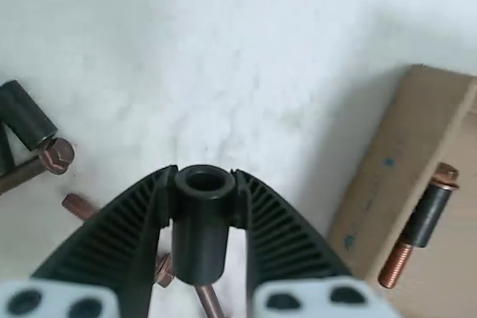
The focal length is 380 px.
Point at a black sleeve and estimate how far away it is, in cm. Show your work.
Position in the image: (201, 240)
Endpoints: (202, 286), (206, 165)
Size in pixels = √((206 - 202)² + (286 - 165)²) = 121 px
True size ≈ 4.1 cm
Depth = focal length × true size / size in pixels = 380 × 4.1 / 121 = 12.9 cm
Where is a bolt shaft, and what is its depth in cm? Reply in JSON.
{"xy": [212, 303], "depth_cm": 21.6}
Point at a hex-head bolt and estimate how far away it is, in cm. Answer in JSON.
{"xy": [14, 176], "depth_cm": 20.0}
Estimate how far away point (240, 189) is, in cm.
12.1
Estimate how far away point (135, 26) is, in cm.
18.9
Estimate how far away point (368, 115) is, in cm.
19.9
